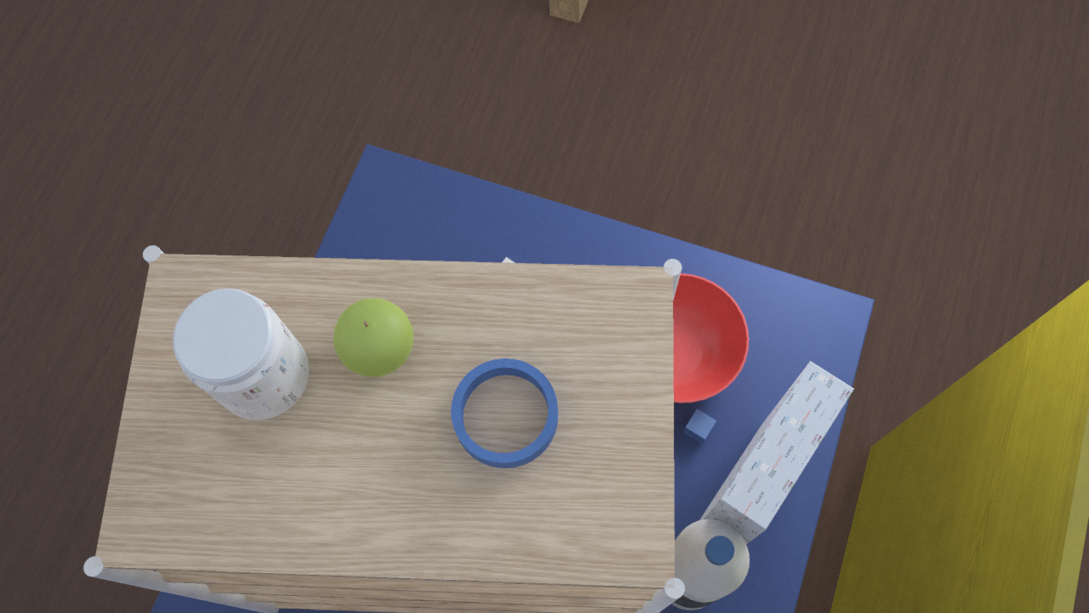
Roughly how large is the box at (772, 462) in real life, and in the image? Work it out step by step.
Physical span ≈ 20.5 cm
Edge pixels: (732, 525), (830, 373)
Apparent span = √((830 - 732)² + (525 - 373)²) = 181 px
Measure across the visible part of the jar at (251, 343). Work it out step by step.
Physical span ≈ 8.1 cm
Edge pixels: (204, 391), (278, 318)
Apparent span = √((278 - 204)² + (391 - 318)²) = 104 px
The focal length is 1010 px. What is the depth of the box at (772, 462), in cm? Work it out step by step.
Depth = focal length · physical span / apparent span = 1010 · 20.5 / 181 = 114.4 cm
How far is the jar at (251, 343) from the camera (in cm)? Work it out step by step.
Depth = focal length · physical span / apparent span = 1010 · 8.1 / 104 = 78.7 cm
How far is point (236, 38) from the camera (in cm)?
260.7
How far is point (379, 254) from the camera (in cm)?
155.6
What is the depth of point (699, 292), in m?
1.477
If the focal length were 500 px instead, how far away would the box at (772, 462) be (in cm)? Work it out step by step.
Depth = focal length · physical span / apparent span = 500 · 20.5 / 181 = 56.6 cm
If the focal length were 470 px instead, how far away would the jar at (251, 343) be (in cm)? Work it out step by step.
Depth = focal length · physical span / apparent span = 470 · 8.1 / 104 = 36.6 cm
